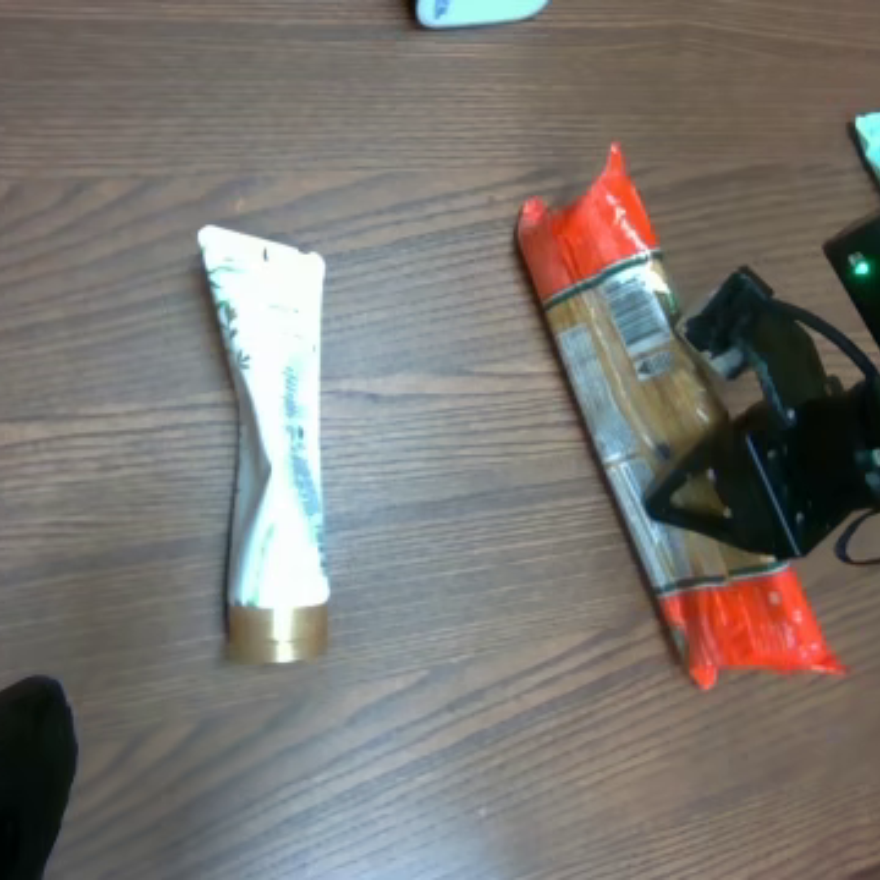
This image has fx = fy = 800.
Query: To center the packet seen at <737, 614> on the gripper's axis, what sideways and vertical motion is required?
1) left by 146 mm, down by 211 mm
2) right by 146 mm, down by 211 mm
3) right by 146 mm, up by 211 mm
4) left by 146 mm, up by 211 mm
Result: 2
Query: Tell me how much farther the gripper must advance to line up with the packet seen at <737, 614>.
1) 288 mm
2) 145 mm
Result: 1
